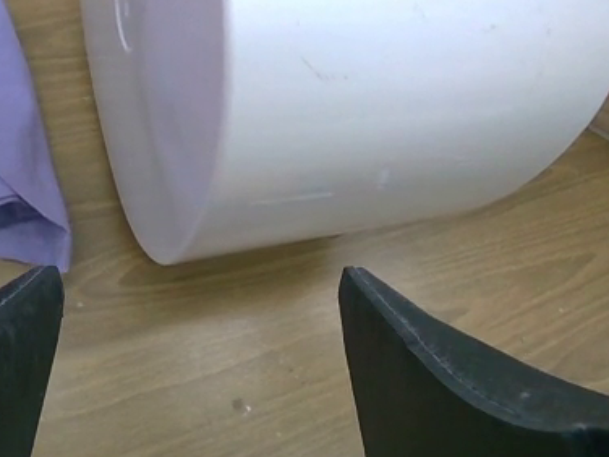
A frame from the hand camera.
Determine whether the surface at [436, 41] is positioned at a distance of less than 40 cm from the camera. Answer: yes
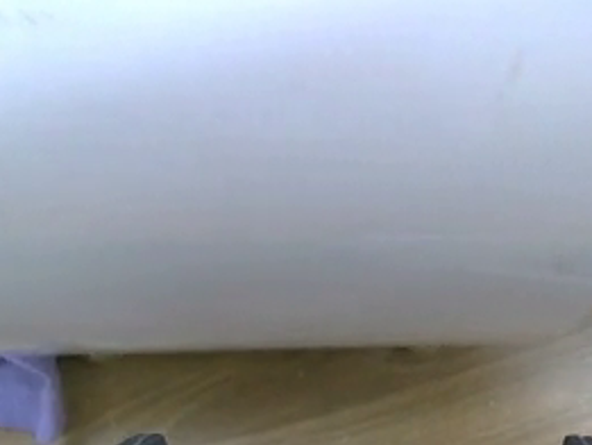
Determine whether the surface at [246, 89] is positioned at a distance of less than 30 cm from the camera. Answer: yes
